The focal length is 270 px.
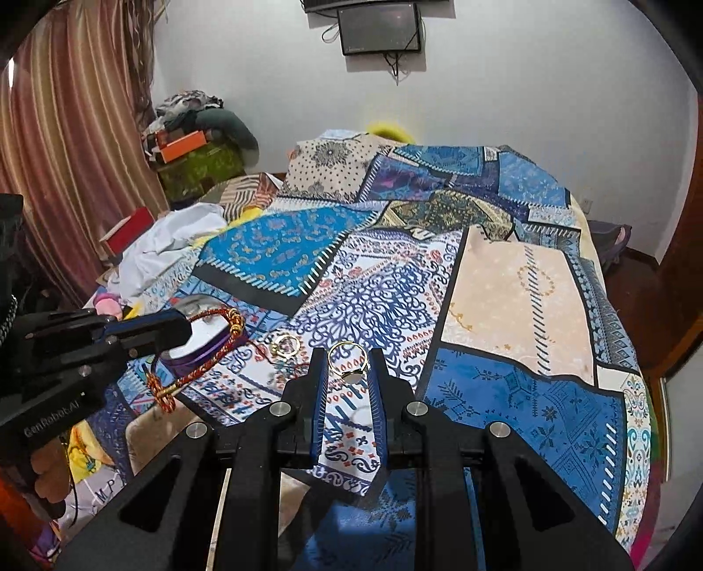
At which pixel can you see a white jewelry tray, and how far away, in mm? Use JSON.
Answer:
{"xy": [197, 338], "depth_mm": 253}

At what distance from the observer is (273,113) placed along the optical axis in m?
1.392

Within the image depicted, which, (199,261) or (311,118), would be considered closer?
(199,261)

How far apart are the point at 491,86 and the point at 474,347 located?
141.3cm

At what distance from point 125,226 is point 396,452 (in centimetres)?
136.6

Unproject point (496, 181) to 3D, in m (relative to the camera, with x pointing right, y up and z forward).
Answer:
(0.388, 0.276, 0.567)

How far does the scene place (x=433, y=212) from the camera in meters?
0.445

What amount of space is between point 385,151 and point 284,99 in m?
1.113

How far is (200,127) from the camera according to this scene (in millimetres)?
1238

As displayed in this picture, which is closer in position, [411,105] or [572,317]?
[572,317]

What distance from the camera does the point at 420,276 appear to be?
0.255m

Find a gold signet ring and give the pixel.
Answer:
(349, 363)

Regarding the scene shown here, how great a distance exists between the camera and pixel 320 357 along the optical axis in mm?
108

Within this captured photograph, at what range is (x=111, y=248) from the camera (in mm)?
873

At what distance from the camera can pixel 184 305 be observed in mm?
293

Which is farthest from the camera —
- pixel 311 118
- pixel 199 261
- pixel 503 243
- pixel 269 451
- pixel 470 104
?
pixel 311 118

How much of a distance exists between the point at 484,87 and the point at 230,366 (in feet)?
4.945

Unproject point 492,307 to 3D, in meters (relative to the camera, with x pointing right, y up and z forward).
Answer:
(0.149, -0.017, 0.240)

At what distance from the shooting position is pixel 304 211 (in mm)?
478
